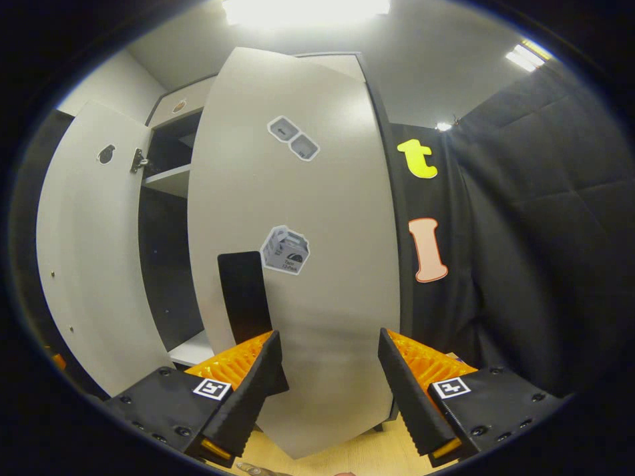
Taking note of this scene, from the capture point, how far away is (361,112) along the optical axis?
30.2cm

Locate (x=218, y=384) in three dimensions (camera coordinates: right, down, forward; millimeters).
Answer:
(-44, 72, 64)

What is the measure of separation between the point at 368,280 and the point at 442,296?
2.579 ft

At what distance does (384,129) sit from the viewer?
0.300 meters

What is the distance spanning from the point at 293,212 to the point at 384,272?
0.516ft

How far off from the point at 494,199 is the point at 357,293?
2.953ft

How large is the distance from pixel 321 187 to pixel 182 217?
54.4cm

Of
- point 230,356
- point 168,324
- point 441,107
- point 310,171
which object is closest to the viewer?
point 230,356

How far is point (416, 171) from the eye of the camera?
93.8cm

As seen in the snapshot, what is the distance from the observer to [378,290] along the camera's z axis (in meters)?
0.286

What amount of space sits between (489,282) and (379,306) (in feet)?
2.749

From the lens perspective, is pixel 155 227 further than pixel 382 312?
Yes

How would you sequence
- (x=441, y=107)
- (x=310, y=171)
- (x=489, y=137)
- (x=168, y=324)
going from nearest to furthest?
(x=310, y=171)
(x=168, y=324)
(x=489, y=137)
(x=441, y=107)

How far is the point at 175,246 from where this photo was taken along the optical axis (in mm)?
537

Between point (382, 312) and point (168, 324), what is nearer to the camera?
point (382, 312)

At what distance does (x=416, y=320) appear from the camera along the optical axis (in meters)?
0.805

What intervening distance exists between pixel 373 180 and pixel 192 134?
19.70 inches

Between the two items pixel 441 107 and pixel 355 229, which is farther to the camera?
pixel 441 107

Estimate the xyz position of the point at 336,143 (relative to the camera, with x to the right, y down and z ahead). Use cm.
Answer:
(2.8, -16.2, 29.2)

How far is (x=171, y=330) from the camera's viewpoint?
41.2 cm

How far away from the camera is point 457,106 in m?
0.835

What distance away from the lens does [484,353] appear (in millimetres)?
664

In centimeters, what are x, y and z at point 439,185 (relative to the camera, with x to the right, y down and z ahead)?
(62.1, -30.8, 93.3)
